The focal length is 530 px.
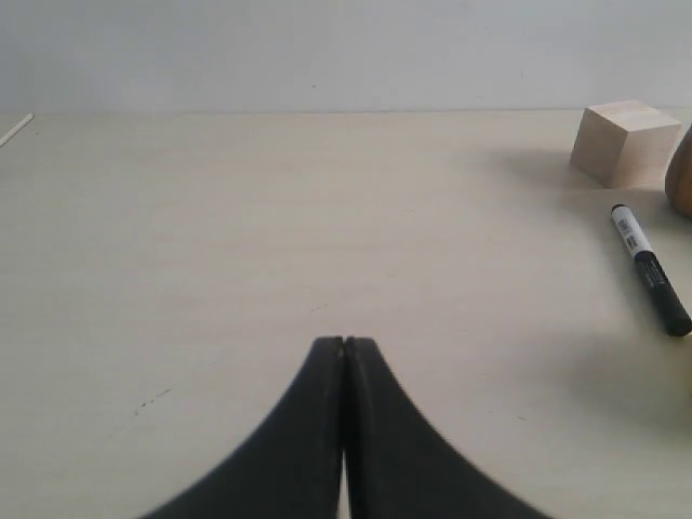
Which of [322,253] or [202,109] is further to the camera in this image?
[202,109]

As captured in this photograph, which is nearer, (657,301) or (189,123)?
(657,301)

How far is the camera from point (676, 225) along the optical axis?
45.8cm

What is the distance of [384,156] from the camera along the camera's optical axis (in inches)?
22.32

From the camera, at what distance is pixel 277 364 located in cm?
33.4

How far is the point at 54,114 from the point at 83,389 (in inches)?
18.04

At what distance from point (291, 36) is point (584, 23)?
33.2cm

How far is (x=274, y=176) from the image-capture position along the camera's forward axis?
0.530 m

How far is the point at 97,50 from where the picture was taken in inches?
24.08

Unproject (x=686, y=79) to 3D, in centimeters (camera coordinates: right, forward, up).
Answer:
(41.5, 65.2, 18.9)

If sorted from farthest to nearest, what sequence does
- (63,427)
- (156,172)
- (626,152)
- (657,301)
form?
(156,172), (626,152), (657,301), (63,427)

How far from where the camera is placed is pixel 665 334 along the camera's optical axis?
35.5cm

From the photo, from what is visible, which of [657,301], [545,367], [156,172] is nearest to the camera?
[545,367]

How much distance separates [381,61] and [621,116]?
26.6cm

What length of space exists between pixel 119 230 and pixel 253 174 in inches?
5.52

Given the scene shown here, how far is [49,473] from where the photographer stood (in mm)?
278

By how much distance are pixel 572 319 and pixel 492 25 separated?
14.98 inches

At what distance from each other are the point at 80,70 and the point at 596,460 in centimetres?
63.8

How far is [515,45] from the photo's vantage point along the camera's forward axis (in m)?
0.621

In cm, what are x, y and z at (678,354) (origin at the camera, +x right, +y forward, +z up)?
(21.2, 34.1, -7.5)

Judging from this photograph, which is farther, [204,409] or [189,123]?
[189,123]

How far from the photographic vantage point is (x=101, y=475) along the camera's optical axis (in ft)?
0.908

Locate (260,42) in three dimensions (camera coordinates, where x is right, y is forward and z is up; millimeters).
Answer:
(-96, 611, 220)
